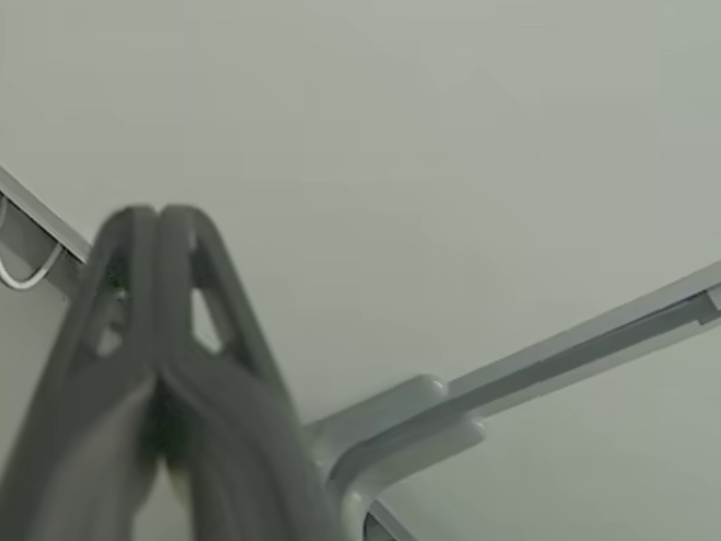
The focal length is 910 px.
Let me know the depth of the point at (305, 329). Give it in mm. 903
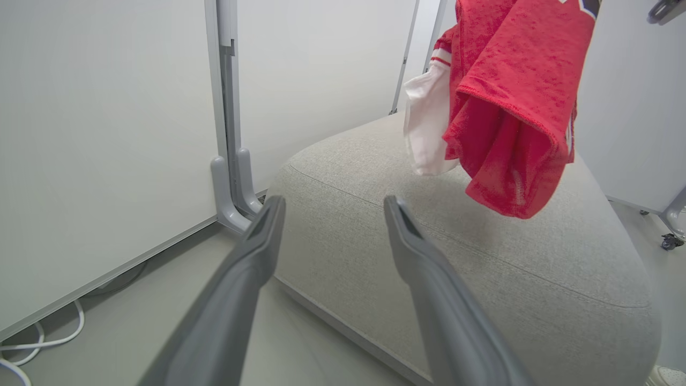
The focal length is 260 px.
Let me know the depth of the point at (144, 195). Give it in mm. 515
